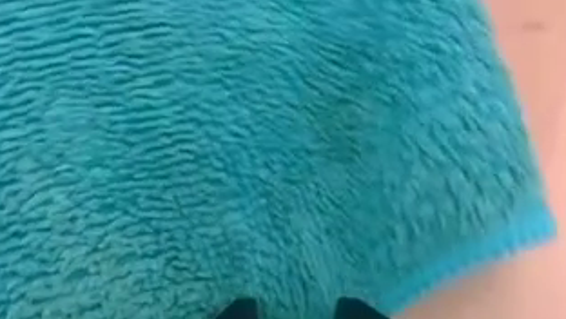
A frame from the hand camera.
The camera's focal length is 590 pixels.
The camera's distance to point x=13, y=171 comes out to 10.3 centimeters.
Point x=77, y=267 appears at a camera distance of 10.2 centimeters.
Of point x=360, y=35 and point x=42, y=265, the one nearer the lens is point x=42, y=265.
Going straight from point x=360, y=35 to point x=151, y=232 covers 5.9 centimeters.
